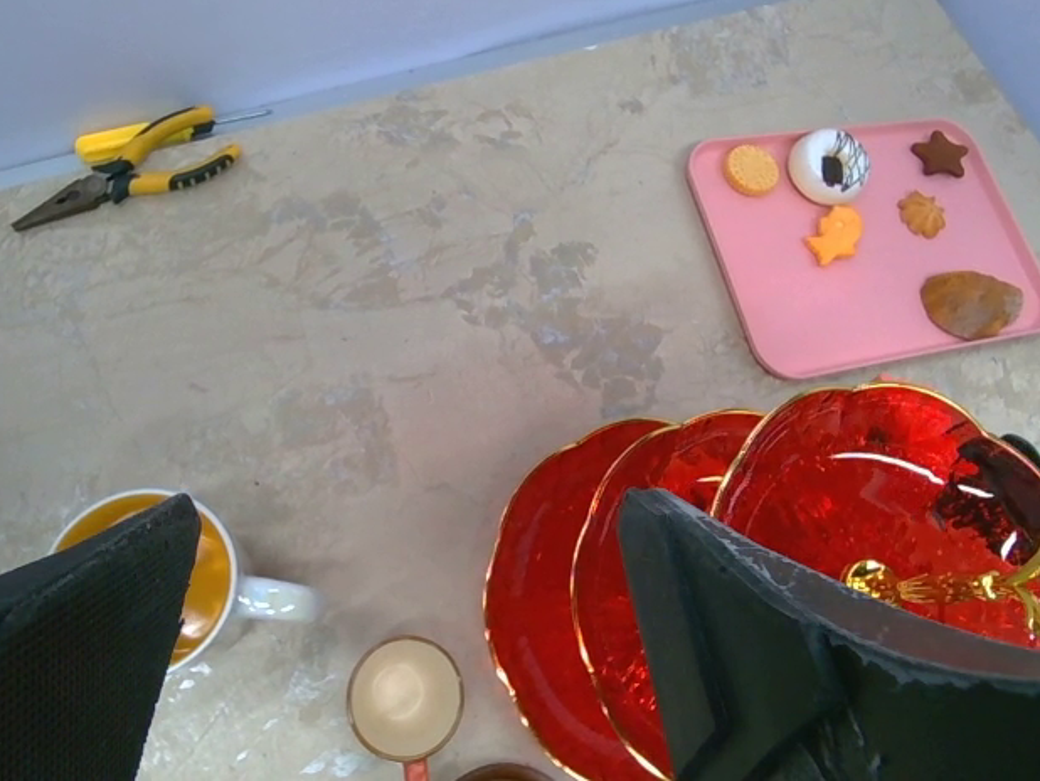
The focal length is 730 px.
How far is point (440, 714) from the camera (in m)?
0.40
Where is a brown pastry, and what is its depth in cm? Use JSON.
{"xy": [939, 154], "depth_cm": 66.3}
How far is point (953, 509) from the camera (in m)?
0.28
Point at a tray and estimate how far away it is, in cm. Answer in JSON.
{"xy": [832, 318], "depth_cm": 59.3}
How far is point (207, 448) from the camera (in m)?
0.47
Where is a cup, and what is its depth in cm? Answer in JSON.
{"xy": [297, 605], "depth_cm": 36.0}
